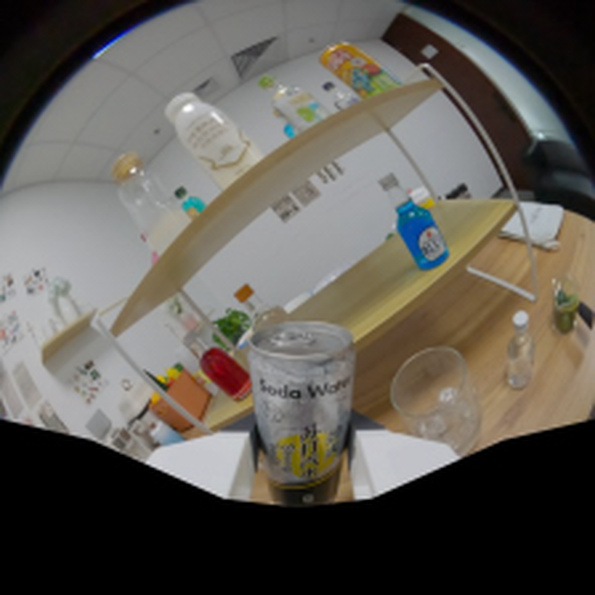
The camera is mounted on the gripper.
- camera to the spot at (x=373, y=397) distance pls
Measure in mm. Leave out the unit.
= 328
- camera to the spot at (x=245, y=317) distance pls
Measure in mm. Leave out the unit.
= 1492
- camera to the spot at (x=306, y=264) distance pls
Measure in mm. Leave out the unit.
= 2039
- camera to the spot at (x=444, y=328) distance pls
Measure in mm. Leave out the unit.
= 328
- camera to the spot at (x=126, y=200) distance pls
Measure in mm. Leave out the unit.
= 176
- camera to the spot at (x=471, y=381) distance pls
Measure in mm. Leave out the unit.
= 123
